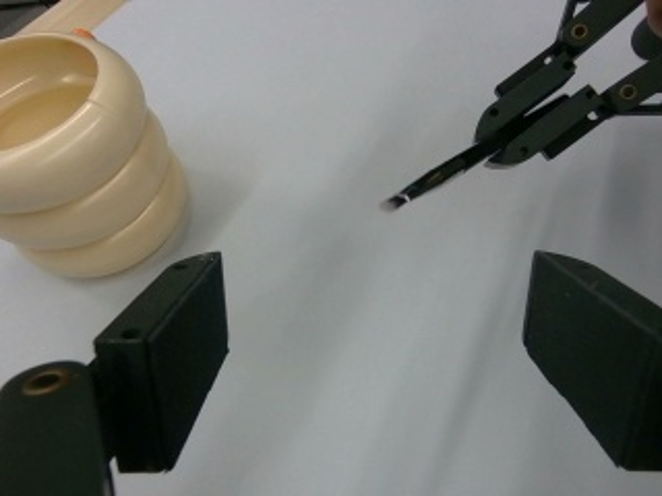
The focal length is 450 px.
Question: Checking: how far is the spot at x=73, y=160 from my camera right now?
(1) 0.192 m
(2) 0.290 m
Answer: (1)

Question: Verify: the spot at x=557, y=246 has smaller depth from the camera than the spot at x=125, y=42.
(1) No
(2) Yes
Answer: (2)

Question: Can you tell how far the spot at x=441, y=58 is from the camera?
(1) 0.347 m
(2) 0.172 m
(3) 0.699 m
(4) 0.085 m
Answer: (1)

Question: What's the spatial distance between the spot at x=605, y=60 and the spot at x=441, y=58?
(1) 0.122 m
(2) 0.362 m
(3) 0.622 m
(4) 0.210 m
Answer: (1)

